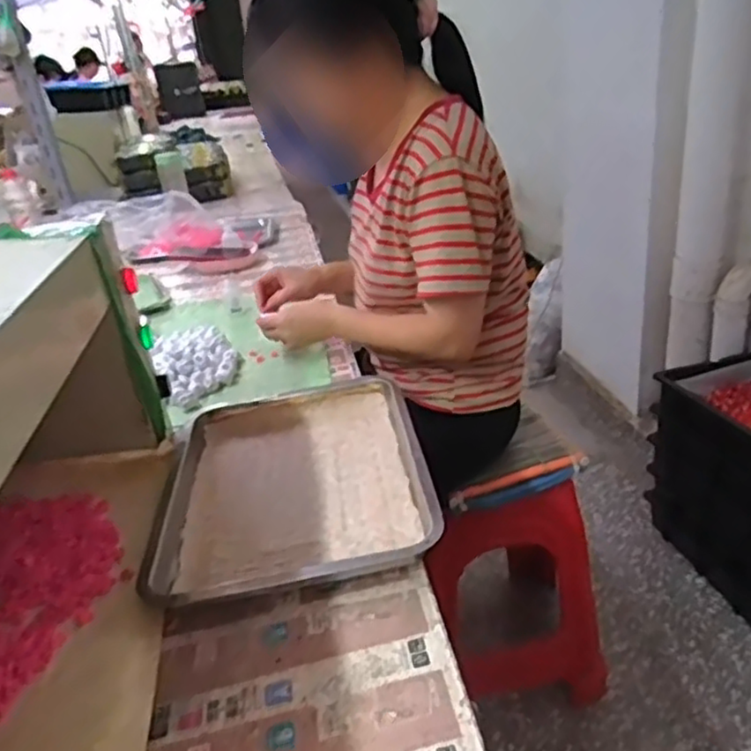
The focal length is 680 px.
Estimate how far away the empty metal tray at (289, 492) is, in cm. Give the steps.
Edge pixels: (139, 577), (443, 517)
Actual size ≈ 31.7 cm
Apparent size = √((443 - 139)² + (577 - 517)²) = 310 px
Distance from the camera = focal length · actual size / apparent size = 680 · 31.7 / 310 = 69.5 cm
